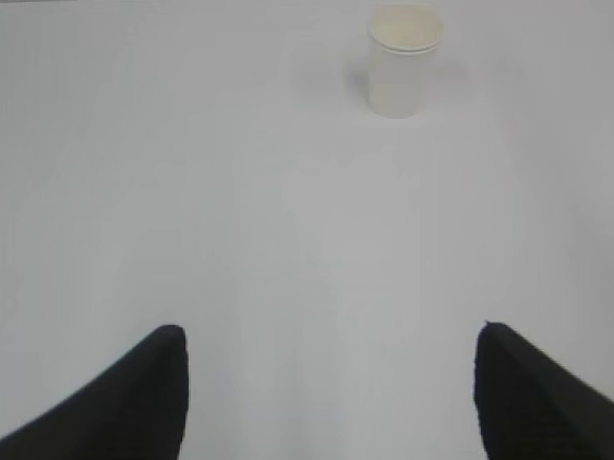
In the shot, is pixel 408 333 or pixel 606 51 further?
pixel 606 51

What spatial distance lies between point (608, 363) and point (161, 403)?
359 mm

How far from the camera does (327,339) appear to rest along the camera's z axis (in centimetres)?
38.0

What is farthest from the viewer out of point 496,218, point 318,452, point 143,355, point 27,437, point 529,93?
point 529,93

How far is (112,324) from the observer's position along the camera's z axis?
0.389m

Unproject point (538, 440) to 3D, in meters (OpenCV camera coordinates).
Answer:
(0.037, 0.033, 0.085)

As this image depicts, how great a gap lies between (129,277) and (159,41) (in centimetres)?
31.4

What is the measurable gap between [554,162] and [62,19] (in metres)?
0.560

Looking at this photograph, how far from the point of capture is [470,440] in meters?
0.336

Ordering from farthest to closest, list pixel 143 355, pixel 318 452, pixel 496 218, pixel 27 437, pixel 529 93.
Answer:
pixel 529 93 → pixel 496 218 → pixel 318 452 → pixel 143 355 → pixel 27 437

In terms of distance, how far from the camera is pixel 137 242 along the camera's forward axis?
0.434m

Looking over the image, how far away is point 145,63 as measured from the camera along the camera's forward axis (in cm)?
58.0

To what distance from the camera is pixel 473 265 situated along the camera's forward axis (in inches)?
16.43

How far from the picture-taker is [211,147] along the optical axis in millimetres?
502

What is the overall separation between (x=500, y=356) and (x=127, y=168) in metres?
0.438

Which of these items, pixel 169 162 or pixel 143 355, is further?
pixel 169 162

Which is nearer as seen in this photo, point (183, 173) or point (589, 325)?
point (589, 325)

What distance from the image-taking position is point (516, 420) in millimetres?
93

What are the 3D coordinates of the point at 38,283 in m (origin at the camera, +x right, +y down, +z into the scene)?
(-0.200, 0.040, 0.410)

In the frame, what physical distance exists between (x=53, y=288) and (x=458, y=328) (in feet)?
0.980

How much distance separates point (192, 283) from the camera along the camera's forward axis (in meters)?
0.409

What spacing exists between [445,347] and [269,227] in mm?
167

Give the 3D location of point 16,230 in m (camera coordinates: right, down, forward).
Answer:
(-0.233, 0.000, 0.442)
